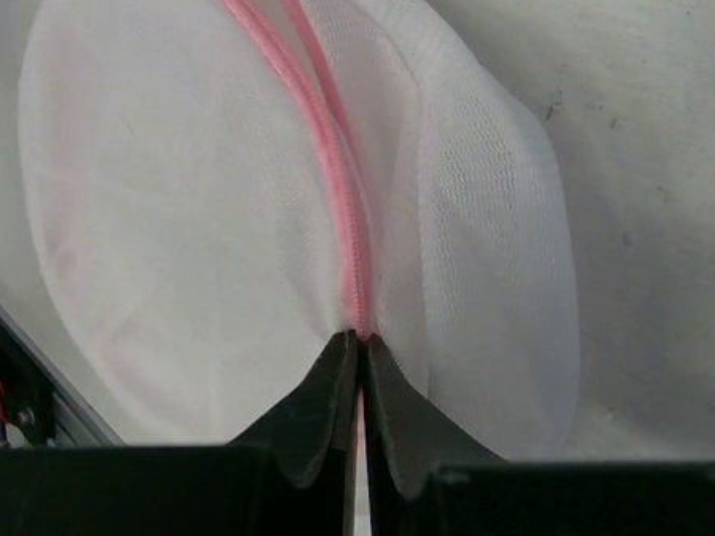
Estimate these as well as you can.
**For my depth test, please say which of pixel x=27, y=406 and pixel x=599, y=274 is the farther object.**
Pixel x=27, y=406.

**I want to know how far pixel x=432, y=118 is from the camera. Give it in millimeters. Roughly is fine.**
~145 mm.

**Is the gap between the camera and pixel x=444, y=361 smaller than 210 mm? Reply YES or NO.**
YES.

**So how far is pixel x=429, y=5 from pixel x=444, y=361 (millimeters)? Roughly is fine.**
~91 mm.

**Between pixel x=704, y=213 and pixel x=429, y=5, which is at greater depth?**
Pixel x=429, y=5.

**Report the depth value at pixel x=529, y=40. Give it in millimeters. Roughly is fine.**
~146 mm.

